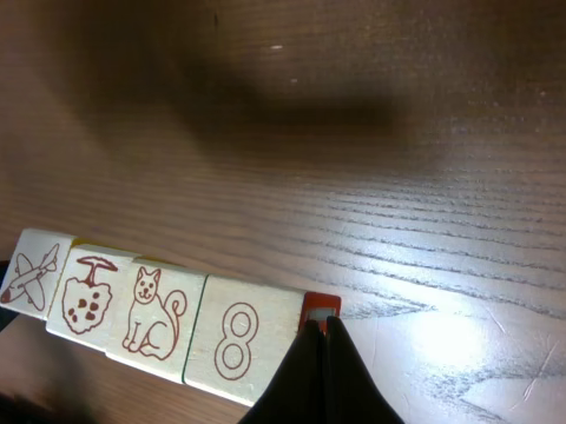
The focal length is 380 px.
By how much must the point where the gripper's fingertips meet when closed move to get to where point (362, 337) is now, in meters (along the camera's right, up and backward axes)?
(0.036, -0.034, -0.110)

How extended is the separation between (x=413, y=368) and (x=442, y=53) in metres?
0.153

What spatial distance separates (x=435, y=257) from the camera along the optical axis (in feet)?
0.569

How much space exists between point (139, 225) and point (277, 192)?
0.362 feet

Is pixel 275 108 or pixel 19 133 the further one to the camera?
pixel 19 133

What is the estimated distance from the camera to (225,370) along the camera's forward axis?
0.104 meters

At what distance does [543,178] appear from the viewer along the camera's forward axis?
144mm

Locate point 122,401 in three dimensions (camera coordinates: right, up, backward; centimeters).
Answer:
(-13.6, -16.1, -33.4)

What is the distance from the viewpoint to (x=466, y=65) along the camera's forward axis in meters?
0.147

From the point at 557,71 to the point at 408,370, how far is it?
15.4cm

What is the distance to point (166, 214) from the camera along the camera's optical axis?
0.248 meters

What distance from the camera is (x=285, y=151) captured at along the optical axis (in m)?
0.196

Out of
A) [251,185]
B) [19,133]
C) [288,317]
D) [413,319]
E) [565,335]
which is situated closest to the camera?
[288,317]

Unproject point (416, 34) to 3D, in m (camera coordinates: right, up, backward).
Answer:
(0.055, 0.073, -0.152)

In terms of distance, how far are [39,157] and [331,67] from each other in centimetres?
23.5

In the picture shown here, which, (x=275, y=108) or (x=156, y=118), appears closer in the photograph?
(x=275, y=108)

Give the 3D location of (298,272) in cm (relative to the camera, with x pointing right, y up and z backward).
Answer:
(0.9, -3.4, -21.2)

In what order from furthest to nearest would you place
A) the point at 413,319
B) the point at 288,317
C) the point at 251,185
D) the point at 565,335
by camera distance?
the point at 251,185
the point at 413,319
the point at 565,335
the point at 288,317

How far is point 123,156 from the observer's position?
25.2 cm

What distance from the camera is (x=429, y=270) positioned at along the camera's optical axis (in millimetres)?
177

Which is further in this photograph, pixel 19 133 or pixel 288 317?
pixel 19 133

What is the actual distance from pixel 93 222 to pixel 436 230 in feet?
0.770

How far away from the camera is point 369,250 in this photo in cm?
18.9

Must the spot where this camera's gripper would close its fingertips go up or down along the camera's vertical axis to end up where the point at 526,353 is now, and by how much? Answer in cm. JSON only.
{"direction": "down", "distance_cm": 3.0}

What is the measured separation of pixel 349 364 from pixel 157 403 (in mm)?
295

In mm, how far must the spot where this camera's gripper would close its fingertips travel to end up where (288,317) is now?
11

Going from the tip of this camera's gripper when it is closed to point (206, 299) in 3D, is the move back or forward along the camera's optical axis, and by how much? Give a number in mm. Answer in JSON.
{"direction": "forward", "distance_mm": 17}
